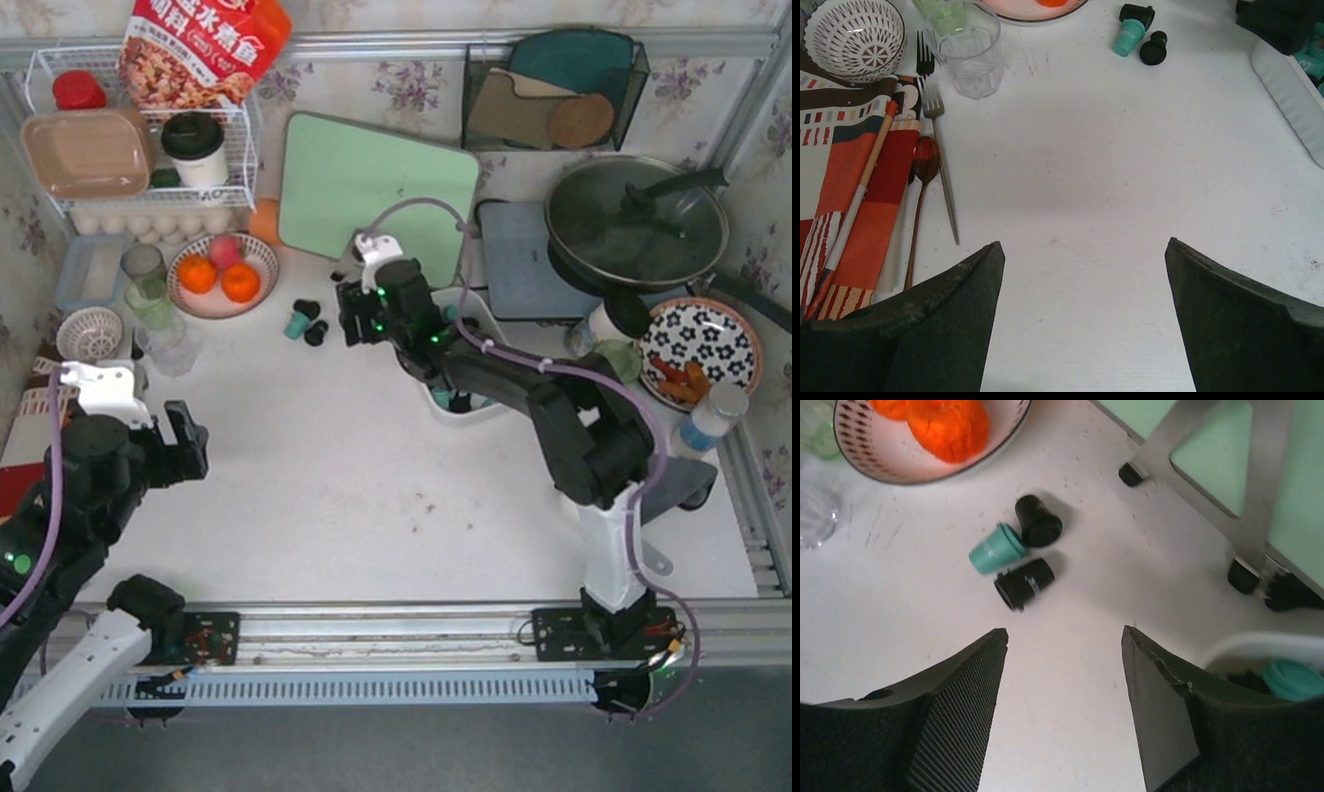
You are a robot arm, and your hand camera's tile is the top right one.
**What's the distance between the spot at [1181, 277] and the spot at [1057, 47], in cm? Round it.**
42 centimetres.

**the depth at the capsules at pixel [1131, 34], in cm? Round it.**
43 centimetres.

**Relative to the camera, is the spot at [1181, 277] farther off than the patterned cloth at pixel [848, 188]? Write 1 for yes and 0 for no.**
0

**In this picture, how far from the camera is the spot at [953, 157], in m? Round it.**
0.40 metres.

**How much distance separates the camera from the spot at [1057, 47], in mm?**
452 millimetres.

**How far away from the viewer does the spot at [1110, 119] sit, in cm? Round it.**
43 centimetres.

